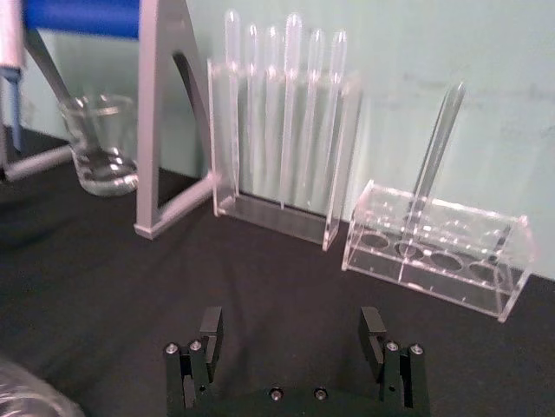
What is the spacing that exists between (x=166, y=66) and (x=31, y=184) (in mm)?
303

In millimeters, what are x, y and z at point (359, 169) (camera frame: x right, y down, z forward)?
(100, -46, 408)

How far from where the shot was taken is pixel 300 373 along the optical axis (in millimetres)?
254

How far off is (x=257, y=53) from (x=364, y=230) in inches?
9.19

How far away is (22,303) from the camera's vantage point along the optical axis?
29.9 centimetres

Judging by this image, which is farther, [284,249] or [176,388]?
[284,249]

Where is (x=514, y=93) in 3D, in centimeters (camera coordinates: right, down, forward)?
(21.6, -10.4, 30.5)

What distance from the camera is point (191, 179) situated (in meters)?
0.53

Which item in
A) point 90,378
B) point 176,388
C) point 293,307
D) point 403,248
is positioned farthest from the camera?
point 403,248

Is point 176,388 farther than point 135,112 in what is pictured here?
No

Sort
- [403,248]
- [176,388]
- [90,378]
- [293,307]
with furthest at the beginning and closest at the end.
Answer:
1. [403,248]
2. [293,307]
3. [90,378]
4. [176,388]

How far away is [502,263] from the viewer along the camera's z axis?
34.7cm

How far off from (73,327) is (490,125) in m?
0.42

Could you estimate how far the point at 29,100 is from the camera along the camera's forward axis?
2.141 ft

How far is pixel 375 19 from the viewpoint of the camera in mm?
330

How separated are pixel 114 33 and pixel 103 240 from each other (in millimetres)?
222

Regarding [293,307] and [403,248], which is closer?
[293,307]

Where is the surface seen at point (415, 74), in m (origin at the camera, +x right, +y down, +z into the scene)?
(0.139, -0.133, 0.335)

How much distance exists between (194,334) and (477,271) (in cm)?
28.3

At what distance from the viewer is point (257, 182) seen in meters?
0.48

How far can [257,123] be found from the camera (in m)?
0.44

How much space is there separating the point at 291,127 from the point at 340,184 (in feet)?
0.31

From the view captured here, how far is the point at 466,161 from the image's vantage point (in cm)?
34.9
